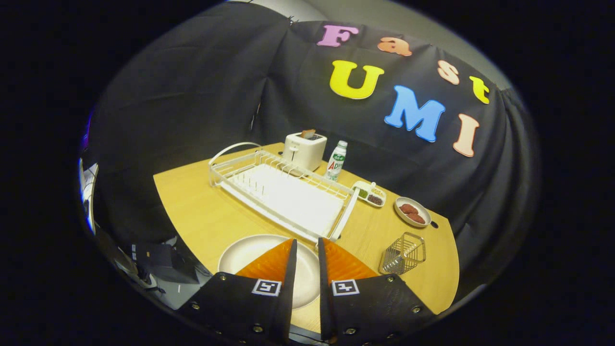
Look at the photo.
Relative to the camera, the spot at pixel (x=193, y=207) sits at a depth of 314 mm.
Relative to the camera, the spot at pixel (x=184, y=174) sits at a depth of 418 mm.
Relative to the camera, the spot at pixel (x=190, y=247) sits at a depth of 211 mm.
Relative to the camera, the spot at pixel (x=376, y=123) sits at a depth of 796 mm.
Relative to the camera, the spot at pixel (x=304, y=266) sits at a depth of 254 mm.
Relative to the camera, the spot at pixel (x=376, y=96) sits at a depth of 736 mm.
